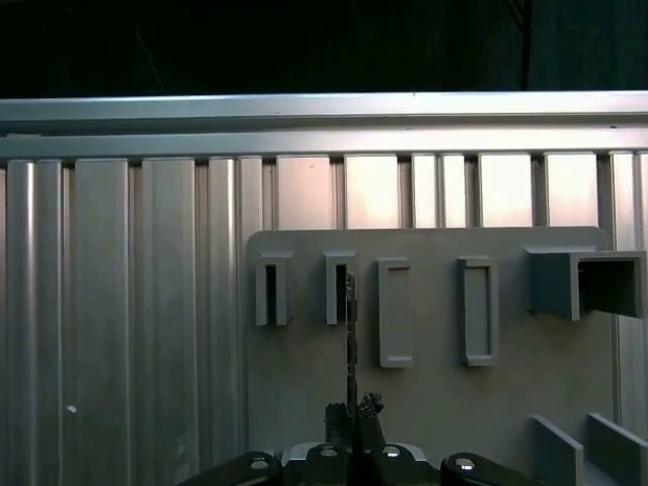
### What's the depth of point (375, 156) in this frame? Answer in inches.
about 9.5 inches

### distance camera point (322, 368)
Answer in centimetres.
about 23.3 centimetres

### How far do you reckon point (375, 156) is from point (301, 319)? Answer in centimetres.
about 10.3 centimetres

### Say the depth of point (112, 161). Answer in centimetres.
about 24.0 centimetres

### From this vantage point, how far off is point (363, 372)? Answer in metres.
about 0.232 metres

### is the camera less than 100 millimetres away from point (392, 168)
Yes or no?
no

